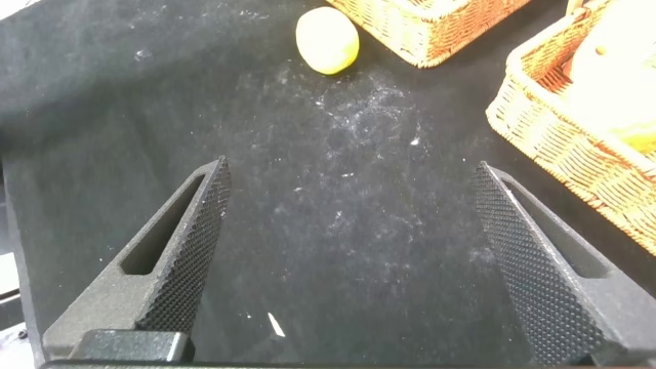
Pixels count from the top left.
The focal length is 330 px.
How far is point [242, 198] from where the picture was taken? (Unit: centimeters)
33.5 centimeters
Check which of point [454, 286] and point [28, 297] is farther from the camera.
point [28, 297]
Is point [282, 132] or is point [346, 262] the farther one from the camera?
point [282, 132]
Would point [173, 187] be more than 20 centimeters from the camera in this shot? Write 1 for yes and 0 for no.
1
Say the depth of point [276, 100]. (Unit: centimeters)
38.7 centimeters
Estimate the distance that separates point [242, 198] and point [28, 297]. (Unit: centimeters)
23.5 centimeters
